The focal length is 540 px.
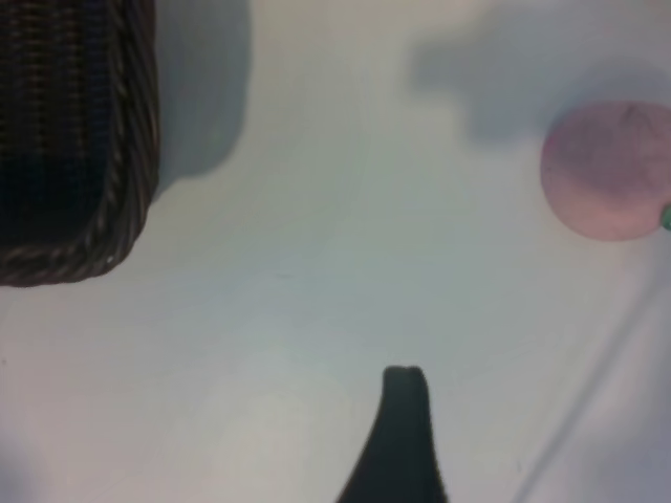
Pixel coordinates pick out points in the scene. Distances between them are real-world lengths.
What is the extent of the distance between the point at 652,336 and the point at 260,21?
278 mm

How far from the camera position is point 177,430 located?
0.316 metres

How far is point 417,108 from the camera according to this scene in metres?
0.296

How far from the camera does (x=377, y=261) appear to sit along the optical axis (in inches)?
12.04

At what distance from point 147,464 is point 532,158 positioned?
0.925ft

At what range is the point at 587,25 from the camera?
0.300m

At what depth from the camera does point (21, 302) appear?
1.059 feet

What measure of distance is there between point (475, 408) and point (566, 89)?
7.26 inches

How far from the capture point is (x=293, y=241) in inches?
12.00

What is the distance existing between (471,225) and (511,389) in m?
0.095

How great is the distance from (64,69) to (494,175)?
241mm

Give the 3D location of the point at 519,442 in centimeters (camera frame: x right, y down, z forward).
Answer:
(10.1, 11.4, 30.4)

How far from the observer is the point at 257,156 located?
305 millimetres

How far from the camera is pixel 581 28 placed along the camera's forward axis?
30.0cm

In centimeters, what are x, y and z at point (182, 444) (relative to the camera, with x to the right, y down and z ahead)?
(-9.1, 11.9, 31.5)

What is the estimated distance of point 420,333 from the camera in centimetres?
30.6

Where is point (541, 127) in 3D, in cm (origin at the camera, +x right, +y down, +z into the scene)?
(11.2, -6.2, 30.0)

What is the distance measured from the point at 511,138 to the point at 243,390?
0.685ft
